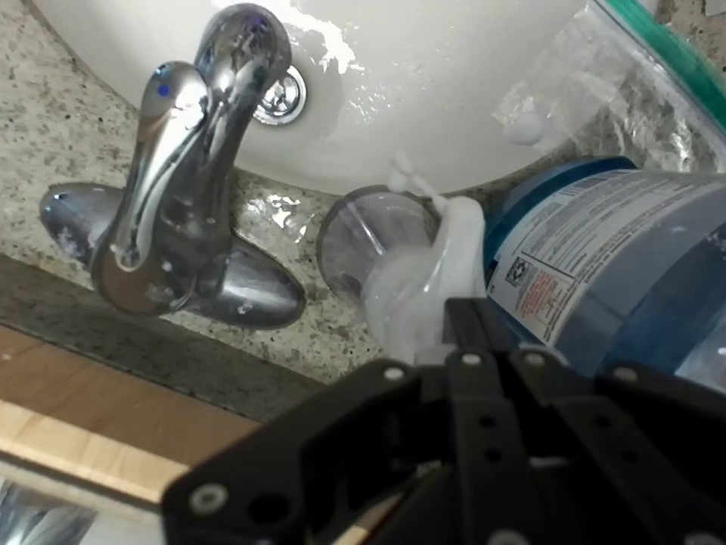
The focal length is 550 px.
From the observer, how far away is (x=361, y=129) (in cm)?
34.2

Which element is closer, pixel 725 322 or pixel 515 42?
pixel 725 322

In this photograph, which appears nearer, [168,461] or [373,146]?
[168,461]

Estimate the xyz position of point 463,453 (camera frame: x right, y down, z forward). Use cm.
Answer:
(1.6, 2.9, 8.9)

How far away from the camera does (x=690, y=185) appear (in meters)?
0.209

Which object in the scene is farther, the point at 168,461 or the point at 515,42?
the point at 515,42

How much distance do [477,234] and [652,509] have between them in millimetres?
122

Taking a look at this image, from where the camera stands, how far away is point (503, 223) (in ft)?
1.014

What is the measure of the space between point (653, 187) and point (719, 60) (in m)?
0.179

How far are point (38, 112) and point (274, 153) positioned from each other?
0.432 feet

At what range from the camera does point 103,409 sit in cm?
23.0

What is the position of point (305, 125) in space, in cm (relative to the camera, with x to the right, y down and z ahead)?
(-3.5, -9.0, 33.8)

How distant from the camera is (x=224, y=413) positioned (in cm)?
27.0

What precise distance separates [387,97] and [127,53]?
0.151 m

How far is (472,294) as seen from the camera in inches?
7.03

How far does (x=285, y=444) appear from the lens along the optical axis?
0.098m

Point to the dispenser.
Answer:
(408, 299)

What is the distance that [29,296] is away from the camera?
11.50 inches
